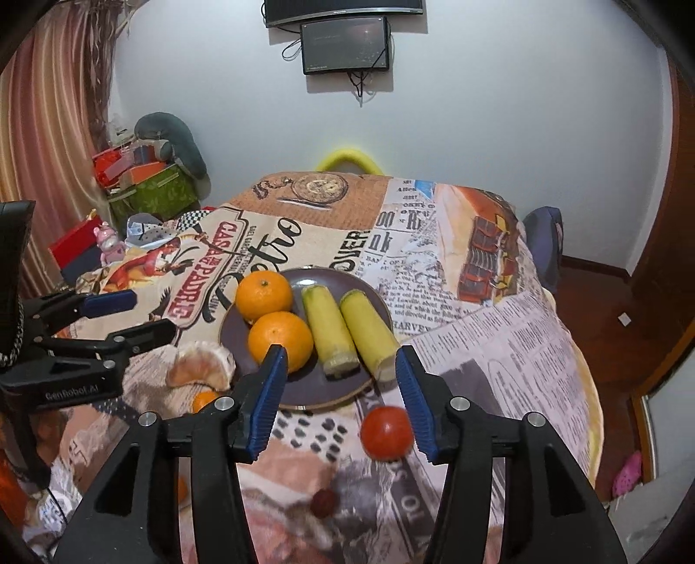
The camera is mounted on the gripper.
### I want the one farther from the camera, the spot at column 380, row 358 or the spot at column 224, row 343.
spot at column 224, row 343

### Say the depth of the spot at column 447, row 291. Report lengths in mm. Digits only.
345

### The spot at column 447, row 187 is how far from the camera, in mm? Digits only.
541

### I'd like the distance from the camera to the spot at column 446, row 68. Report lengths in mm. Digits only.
840

